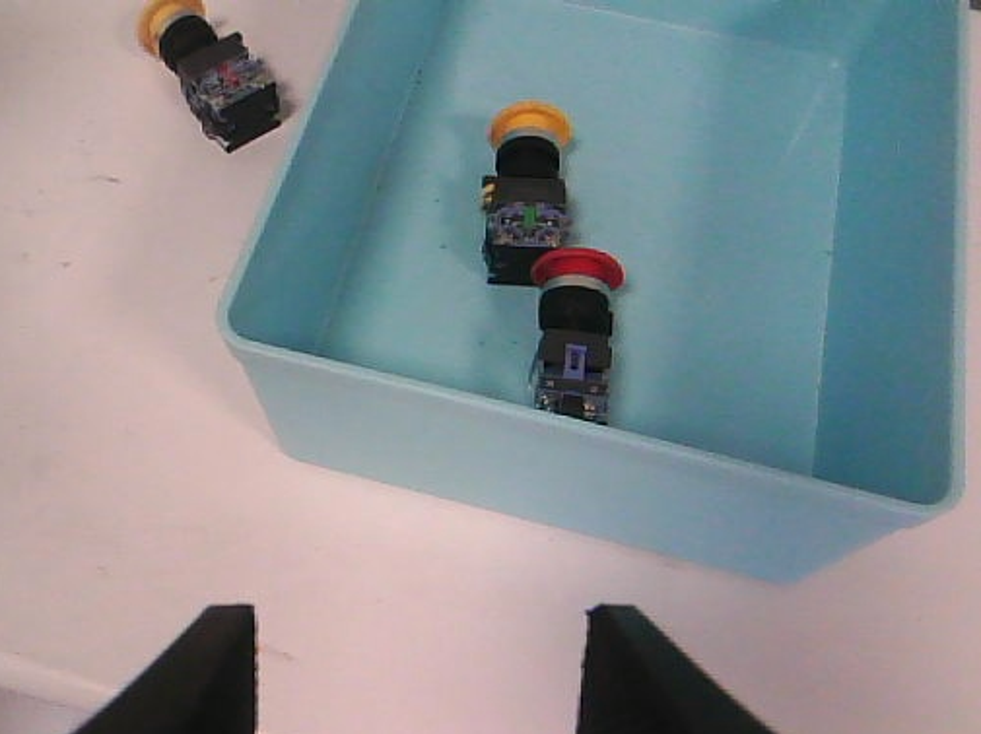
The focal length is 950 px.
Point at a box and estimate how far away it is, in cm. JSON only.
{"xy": [762, 156], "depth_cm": 47.7}
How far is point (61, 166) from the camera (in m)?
0.46
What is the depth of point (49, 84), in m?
0.48
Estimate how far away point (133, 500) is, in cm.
39.2
